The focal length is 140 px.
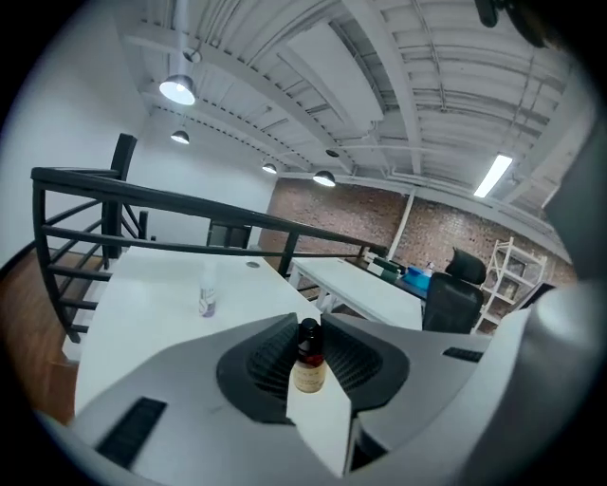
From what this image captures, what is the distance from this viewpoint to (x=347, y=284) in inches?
31.16

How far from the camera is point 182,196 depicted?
0.47m

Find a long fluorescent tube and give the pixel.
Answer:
(494, 175)

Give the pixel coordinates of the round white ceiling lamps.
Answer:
(176, 89)

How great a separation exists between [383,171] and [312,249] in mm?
3138

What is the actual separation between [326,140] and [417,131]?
1.97 meters

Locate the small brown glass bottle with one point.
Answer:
(306, 359)

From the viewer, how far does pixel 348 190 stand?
4.22m

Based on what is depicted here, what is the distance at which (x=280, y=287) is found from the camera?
0.54m

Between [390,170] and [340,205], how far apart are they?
1.79 meters

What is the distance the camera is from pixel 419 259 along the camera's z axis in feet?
9.15

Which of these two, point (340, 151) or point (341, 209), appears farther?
point (341, 209)

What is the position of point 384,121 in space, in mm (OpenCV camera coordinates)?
(1305, -1960, 1842)

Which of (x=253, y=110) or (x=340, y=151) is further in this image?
(x=340, y=151)

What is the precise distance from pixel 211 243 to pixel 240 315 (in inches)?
250.25

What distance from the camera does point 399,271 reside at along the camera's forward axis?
1478 millimetres

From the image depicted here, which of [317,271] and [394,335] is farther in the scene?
[317,271]

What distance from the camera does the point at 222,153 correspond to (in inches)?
169.98

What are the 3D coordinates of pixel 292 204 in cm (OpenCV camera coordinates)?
(-57.9, -136.7, 568.6)

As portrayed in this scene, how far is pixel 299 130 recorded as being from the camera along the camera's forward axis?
10.081 feet
